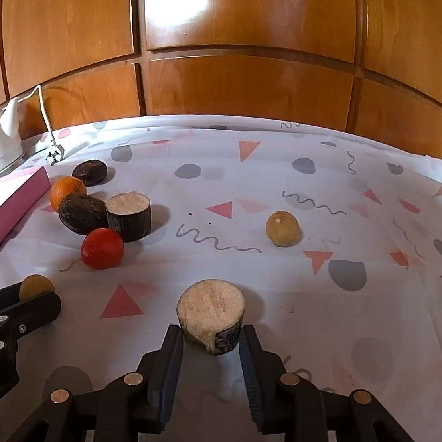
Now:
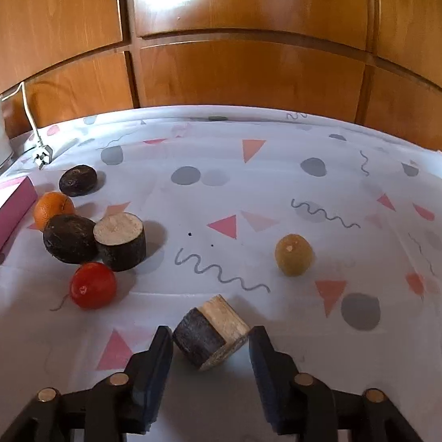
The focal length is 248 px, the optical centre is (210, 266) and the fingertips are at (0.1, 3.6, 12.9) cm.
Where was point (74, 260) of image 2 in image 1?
[85, 230]
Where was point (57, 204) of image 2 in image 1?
[72, 186]
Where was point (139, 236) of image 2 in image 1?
[146, 209]
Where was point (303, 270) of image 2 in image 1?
[292, 242]
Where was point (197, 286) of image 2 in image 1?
[195, 252]
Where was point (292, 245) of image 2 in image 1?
[280, 218]
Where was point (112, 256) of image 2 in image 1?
[121, 226]
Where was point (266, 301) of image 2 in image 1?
[257, 260]
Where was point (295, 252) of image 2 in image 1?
[283, 223]
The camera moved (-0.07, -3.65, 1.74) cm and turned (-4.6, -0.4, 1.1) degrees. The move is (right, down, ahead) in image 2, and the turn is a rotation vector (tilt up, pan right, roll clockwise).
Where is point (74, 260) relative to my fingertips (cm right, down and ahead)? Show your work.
In image 1: (85, 230)
Lens distortion: large, but it mostly cancels out here
Without the rotation = (85, 230) rotated by (4.6, 0.4, -1.1) degrees = (84, 212)
Shift in y = 212 − 260 = -48 px
Pixels from centre = 212 − 266 = -54 px
Depth = (focal length × move down − pixels from centre × move ahead) ÷ shift = (248 × (-3.65) − (-54) × 1.74) ÷ (-48) = (-905.2 − (-93.96)) ÷ (-48) = -811.24 ÷ (-48) = 16.9 cm
Right of the camera ≈ -10.4 cm
Down from the camera ≈ -0.5 cm
Offset = (right, down, depth) − fingertips = (-10.4, -0.5, 16.9) − (0.1, 3.6, 12.9) = (-10.5, -4.1, 4.0) cm
Is that point where the fingertips would close? no
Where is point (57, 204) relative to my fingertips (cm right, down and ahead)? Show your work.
In image 1: (72, 186)
Lens distortion: too large to triangulate
Depth ≈ 17.3 cm
Right of the camera ≈ -12.7 cm
Down from the camera ≈ -5.2 cm
Offset = (right, down, depth) − fingertips = (-12.7, -5.2, 17.3) − (0.1, 3.6, 12.9) = (-12.8, -8.8, 4.4) cm
Is that point where the fingertips would close? no
